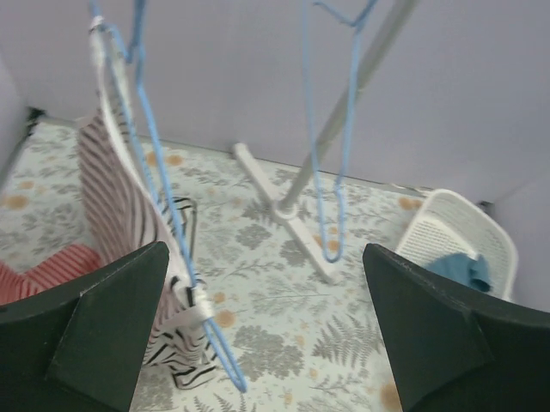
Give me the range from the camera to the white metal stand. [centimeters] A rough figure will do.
70 centimetres

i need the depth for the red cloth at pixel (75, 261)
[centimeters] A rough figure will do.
55 centimetres

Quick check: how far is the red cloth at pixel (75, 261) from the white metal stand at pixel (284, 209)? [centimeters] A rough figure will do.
39 centimetres

